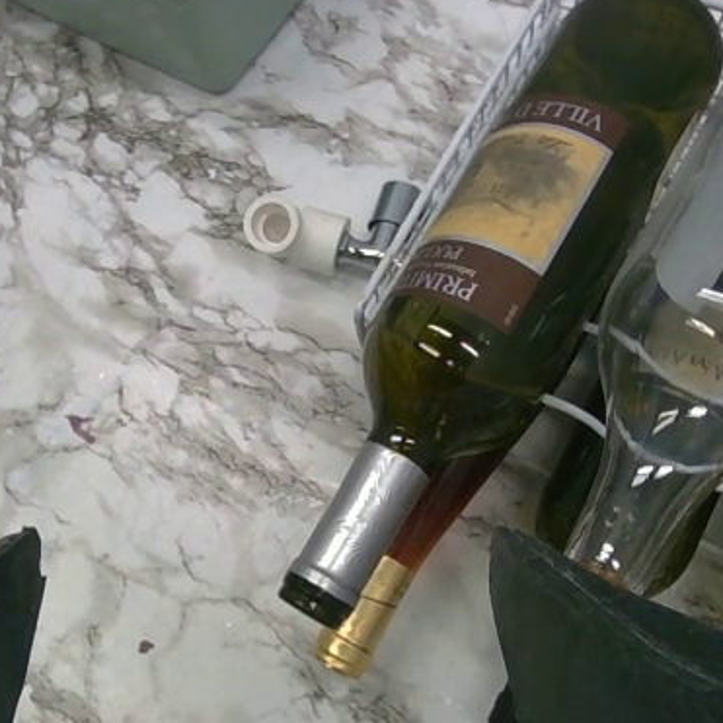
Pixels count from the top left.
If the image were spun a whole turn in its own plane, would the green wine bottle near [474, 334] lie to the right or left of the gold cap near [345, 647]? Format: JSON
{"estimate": "right"}
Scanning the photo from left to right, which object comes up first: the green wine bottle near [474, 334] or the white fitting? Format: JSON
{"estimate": "the white fitting"}
